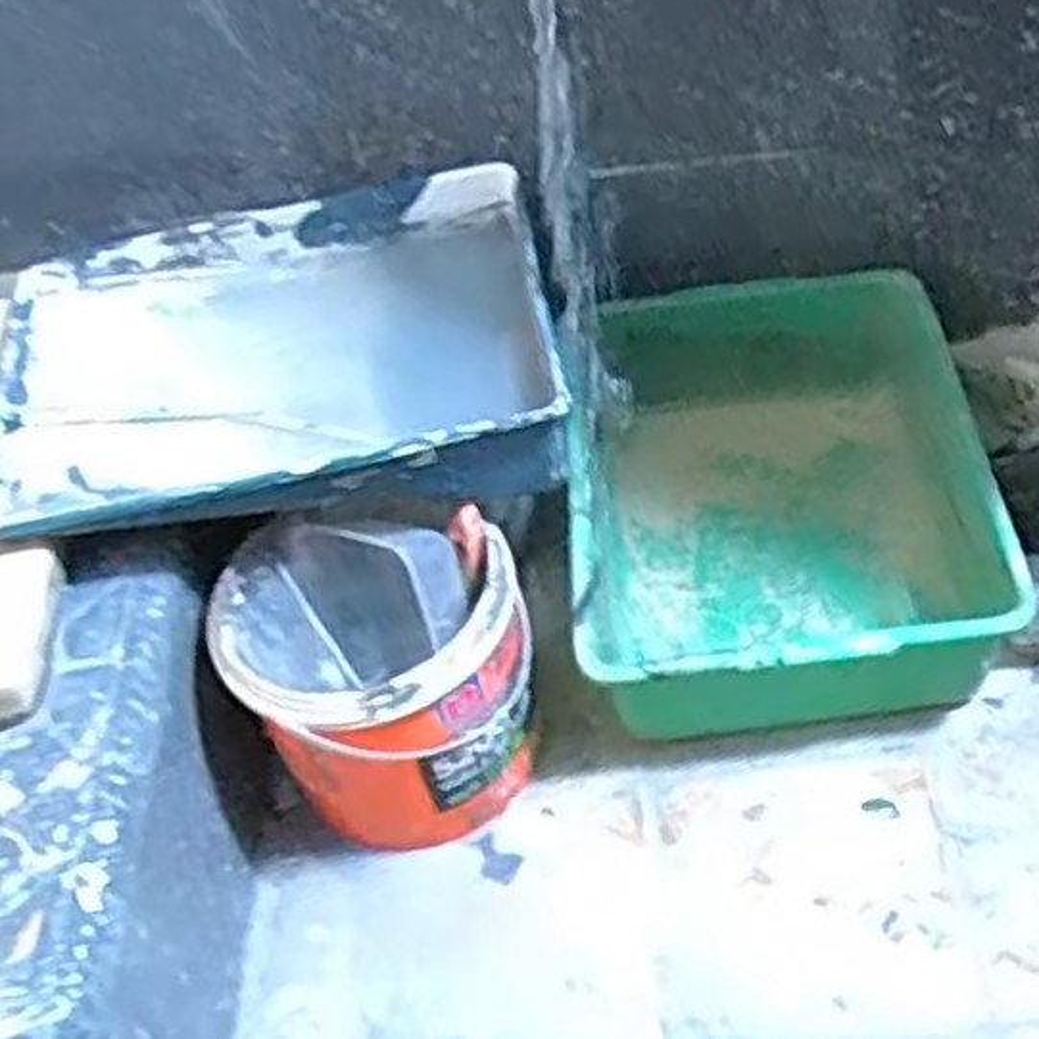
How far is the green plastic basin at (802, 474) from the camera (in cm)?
98.1
